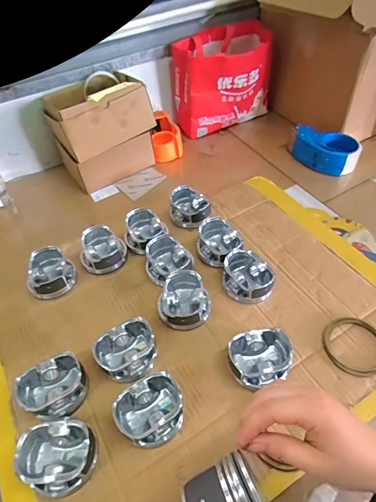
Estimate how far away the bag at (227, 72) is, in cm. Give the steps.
Opposite edges: (218, 25), (218, 131)
Actual span ≈ 26.9 cm
Span in the image = 131 - 25 = 106 px
Focal length ≈ 340 px
Depth = focal length * actual span / span in the image = 340 * 26.9 / 106 = 86.3 cm
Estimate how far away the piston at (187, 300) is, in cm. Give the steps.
Opposite edges: (184, 269), (184, 330)
Actual span ≈ 9.8 cm
Span in the image = 330 - 269 = 61 px
Depth = focal length * actual span / span in the image = 340 * 9.8 / 61 = 54.6 cm
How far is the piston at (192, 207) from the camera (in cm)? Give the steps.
Opposite edges: (187, 185), (187, 229)
Actual span ≈ 8.9 cm
Span in the image = 229 - 185 = 44 px
Depth = focal length * actual span / span in the image = 340 * 8.9 / 44 = 68.8 cm
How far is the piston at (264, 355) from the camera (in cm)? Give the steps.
Opposite edges: (227, 358), (293, 358)
Actual span ≈ 9.3 cm
Span in the image = 293 - 227 = 66 px
Depth = focal length * actual span / span in the image = 340 * 9.3 / 66 = 47.9 cm
